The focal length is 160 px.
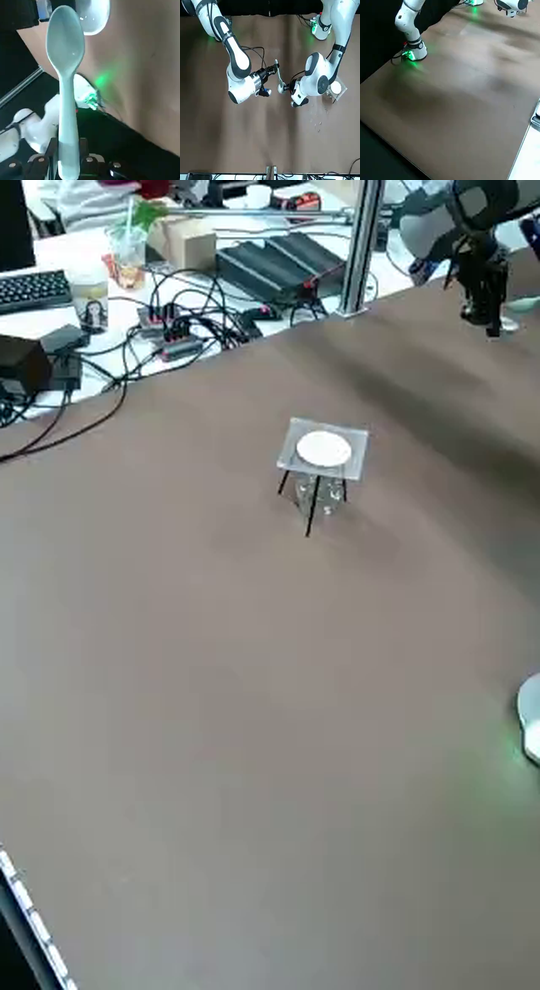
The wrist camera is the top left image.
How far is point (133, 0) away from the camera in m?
0.338

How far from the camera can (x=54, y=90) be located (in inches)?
50.48

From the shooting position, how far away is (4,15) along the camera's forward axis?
6.72 inches

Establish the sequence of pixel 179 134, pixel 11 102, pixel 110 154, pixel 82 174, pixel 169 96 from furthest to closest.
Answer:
pixel 11 102
pixel 110 154
pixel 179 134
pixel 169 96
pixel 82 174

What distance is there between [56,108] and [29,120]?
137 mm

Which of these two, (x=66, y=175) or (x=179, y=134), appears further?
(x=179, y=134)

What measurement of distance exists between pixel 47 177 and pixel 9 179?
23mm

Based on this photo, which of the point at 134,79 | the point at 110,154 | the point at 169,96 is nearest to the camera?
the point at 169,96

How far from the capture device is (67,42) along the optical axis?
0.433 feet

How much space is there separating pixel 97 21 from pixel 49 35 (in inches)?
6.18

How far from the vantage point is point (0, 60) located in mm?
1194

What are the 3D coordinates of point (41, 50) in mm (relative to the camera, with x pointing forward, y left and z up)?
(1062, 330, 265)

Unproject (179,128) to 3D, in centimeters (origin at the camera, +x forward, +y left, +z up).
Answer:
(53.6, -28.7, -12.2)

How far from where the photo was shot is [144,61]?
0.438m

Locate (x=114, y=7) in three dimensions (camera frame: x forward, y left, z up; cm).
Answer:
(38.3, -5.7, 19.5)

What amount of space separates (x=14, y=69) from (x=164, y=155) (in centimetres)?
120.5

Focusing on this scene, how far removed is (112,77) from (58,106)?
1.003ft

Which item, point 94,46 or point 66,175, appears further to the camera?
point 94,46

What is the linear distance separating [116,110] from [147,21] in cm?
53.5

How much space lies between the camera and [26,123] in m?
0.723

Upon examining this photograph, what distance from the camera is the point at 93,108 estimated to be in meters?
0.860

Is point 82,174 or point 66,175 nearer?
point 82,174

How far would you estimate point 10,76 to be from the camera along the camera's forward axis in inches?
51.34
